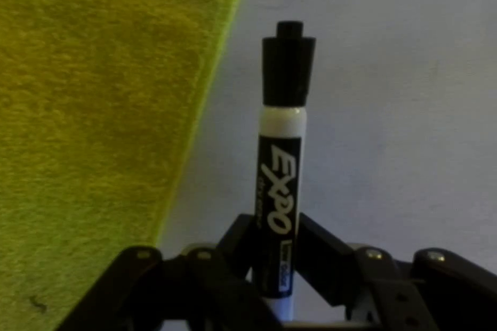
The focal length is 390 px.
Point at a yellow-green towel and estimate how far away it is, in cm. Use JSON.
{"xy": [31, 85], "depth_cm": 17.0}
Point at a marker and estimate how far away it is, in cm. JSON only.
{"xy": [287, 49], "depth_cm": 12.1}
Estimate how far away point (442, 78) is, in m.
0.17
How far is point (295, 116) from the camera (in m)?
0.13
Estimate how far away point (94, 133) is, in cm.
17.6
